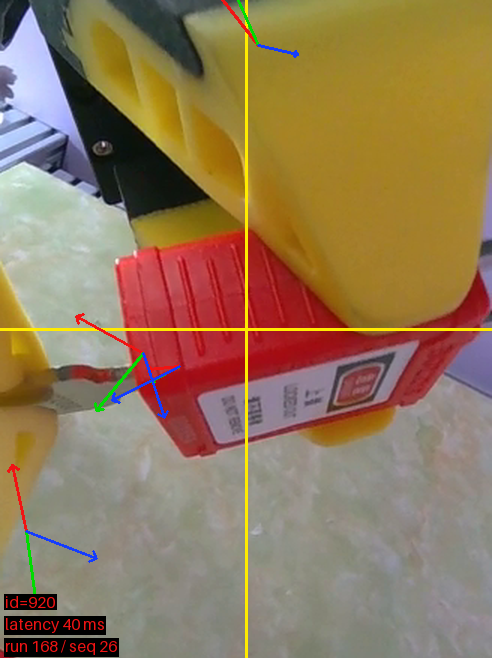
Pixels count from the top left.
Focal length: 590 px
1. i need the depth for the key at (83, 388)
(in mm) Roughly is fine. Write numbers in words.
Ninety-two millimetres
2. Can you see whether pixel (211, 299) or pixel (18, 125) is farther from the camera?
Pixel (18, 125)
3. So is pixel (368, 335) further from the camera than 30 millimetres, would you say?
Yes
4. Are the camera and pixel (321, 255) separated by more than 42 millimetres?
Yes
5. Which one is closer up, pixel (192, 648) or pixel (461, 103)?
Pixel (461, 103)
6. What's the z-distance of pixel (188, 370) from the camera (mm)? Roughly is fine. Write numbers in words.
Seventy-two millimetres
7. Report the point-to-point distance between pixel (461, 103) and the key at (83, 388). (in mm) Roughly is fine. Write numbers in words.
Sixty-five millimetres
